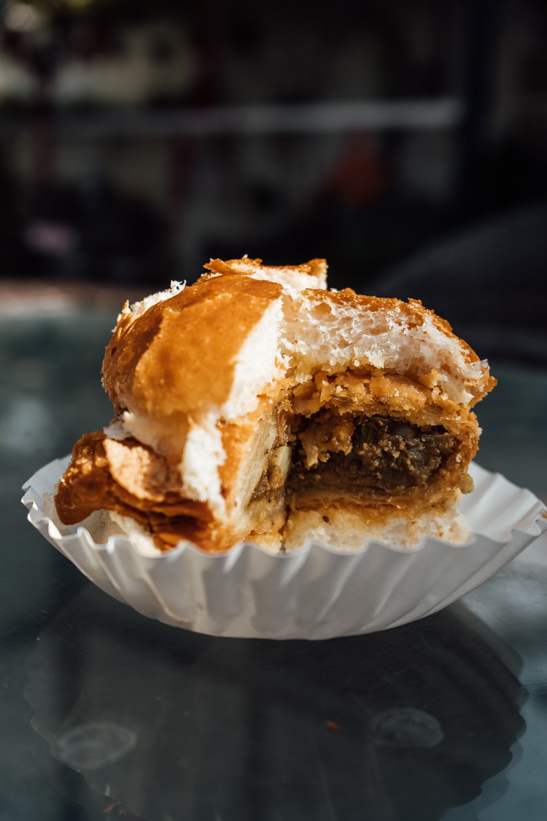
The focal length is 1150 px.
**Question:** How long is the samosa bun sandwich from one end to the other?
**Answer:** about 8.5 cm

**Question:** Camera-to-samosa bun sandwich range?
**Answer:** about 23.5 cm

